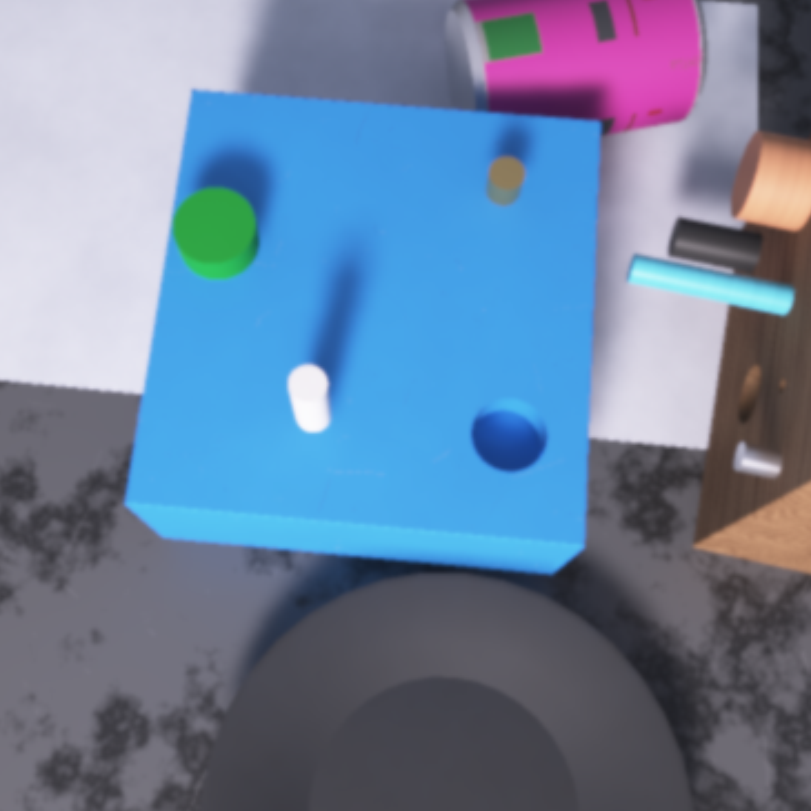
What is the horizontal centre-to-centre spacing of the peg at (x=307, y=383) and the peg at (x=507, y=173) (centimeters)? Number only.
12.7
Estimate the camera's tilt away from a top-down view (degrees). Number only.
17
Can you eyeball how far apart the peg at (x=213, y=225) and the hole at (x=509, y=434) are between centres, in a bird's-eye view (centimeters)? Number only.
14.5
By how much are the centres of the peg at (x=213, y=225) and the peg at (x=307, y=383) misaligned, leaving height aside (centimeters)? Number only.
8.5
